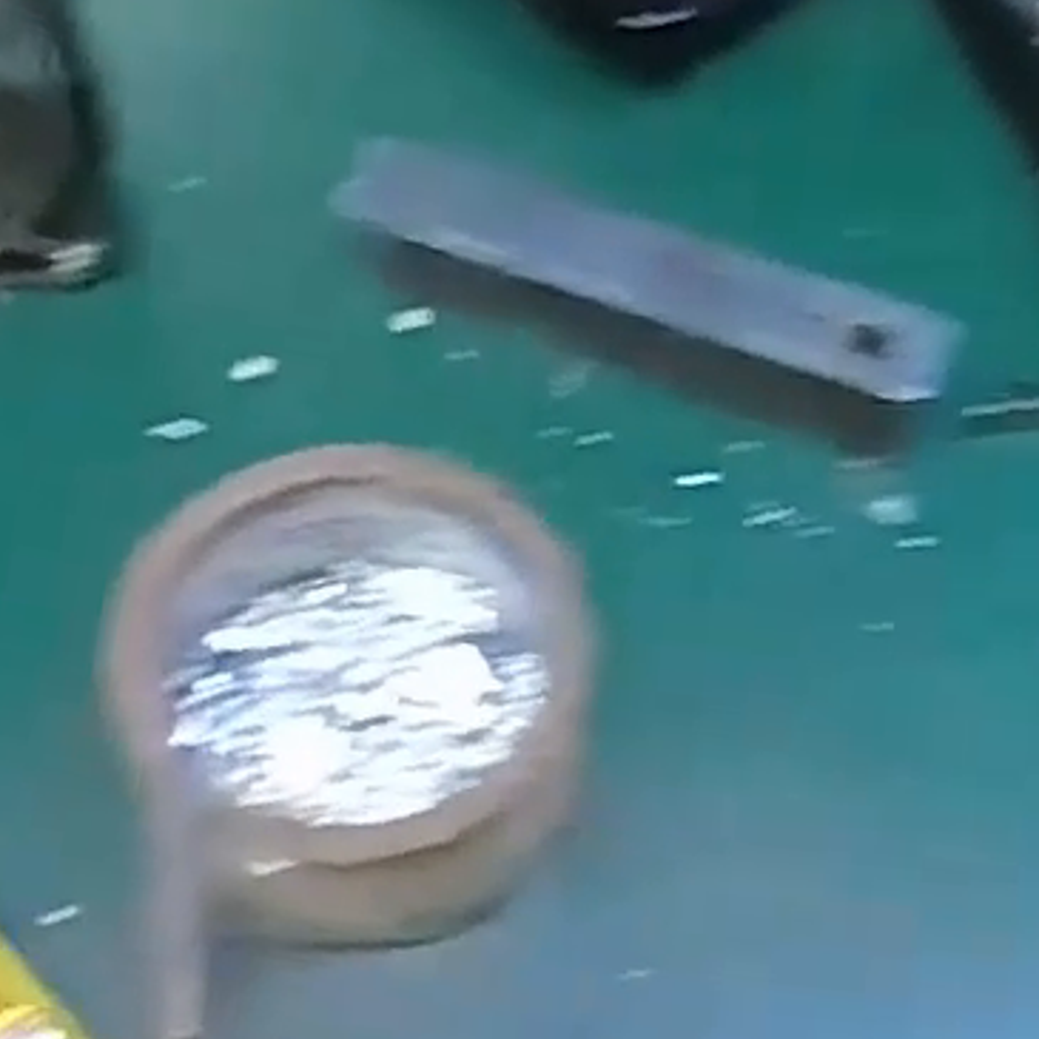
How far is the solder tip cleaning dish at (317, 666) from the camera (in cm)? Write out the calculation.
Opposite edges: (345, 446), (345, 948)
Actual size: about 9.5 cm
Size in pixels = 948 - 446 = 502 px
Focal length: about 1770 px
Depth = focal length * actual size / size in pixels = 1770 * 9.5 / 502 = 33.5 cm
